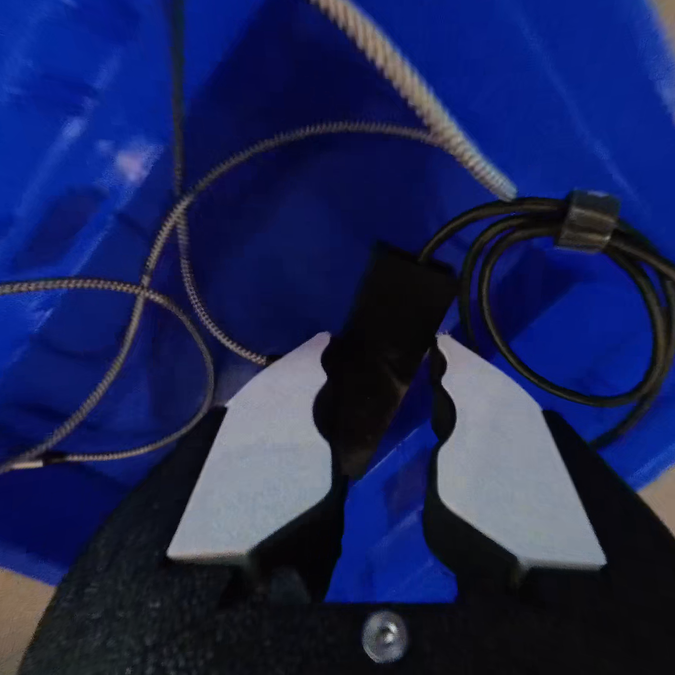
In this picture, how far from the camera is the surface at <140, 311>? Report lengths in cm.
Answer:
about 19.4 cm
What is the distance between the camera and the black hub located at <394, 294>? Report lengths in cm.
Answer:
about 13.2 cm
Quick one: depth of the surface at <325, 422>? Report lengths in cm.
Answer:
about 10.1 cm
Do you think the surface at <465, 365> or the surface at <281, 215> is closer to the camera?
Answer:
the surface at <465, 365>
